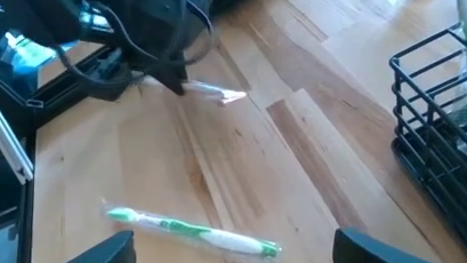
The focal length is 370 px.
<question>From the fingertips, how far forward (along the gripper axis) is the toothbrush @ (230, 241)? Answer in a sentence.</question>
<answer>The forward offset of the toothbrush @ (230, 241) from the gripper's fingertips along the gripper's pointing direction is 183 mm.</answer>
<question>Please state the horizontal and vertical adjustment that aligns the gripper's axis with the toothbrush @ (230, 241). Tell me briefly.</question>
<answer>You'd move 10 mm to the right and 106 mm down.</answer>
